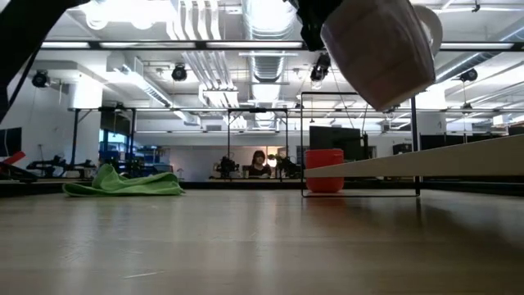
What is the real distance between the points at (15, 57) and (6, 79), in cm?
3.7
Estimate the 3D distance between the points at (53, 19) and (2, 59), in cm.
8.9
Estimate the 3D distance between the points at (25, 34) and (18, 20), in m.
0.019
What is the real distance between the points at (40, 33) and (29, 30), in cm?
1.4
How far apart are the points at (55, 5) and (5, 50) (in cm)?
9.2
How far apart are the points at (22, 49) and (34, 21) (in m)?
0.044
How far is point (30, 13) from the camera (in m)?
0.365
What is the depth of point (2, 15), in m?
0.364
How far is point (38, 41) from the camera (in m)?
0.394
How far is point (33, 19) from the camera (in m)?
0.373
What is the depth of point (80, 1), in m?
0.405
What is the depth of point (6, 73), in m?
0.385
